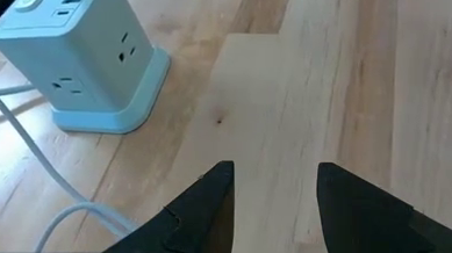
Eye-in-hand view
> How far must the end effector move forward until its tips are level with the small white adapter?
~0.120 m
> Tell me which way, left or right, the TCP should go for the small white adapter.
Left
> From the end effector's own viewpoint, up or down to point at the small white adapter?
Up
